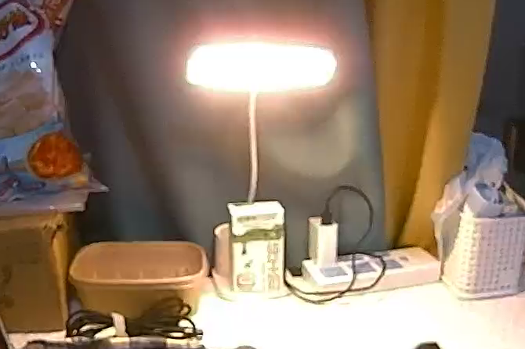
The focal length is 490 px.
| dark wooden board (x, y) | not in the image |
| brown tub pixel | (x=139, y=270) |
